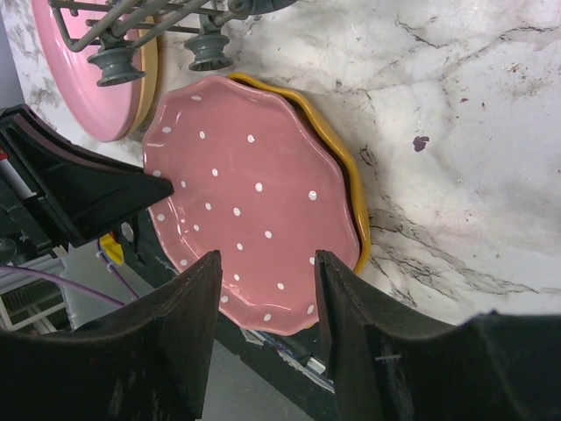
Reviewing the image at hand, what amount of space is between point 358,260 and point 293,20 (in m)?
0.155

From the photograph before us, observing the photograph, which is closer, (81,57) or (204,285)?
(204,285)

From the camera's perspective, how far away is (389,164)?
0.205 metres

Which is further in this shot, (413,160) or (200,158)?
(200,158)

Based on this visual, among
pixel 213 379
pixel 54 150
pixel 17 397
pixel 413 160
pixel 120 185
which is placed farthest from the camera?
pixel 213 379

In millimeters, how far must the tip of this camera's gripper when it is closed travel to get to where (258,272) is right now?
135

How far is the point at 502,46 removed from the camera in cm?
15.2

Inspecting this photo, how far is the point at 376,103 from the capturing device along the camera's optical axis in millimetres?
198

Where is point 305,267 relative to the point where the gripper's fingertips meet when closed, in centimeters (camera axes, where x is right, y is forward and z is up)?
(2.2, 9.9, -2.0)

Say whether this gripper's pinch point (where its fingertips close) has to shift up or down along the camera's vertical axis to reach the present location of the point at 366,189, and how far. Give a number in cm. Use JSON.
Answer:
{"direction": "up", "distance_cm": 3.4}

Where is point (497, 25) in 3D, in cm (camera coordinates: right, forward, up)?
(9.6, 15.1, 8.3)

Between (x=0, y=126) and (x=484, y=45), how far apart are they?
0.902 ft

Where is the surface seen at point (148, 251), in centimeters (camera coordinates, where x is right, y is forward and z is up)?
(-17.7, 45.1, -5.0)

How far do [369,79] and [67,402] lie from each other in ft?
0.644

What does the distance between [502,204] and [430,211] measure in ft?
0.120

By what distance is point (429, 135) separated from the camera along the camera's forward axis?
185 mm

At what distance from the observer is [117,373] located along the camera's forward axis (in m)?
0.058

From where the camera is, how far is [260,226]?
0.850ft

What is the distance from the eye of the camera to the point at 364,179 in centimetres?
21.9

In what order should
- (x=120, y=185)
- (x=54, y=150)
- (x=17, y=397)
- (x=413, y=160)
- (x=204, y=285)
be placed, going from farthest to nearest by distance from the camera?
1. (x=120, y=185)
2. (x=54, y=150)
3. (x=413, y=160)
4. (x=204, y=285)
5. (x=17, y=397)

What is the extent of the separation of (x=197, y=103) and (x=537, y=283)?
0.231m

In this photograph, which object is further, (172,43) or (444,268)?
(172,43)

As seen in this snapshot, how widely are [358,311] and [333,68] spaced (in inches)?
6.61

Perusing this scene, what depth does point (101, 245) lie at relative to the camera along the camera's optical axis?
1.820ft

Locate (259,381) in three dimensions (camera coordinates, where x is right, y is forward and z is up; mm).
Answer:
(-26, 383, -189)

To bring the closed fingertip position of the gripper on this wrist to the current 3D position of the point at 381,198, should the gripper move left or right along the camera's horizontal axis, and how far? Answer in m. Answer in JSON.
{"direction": "right", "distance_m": 0.068}

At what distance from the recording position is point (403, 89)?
0.185 meters
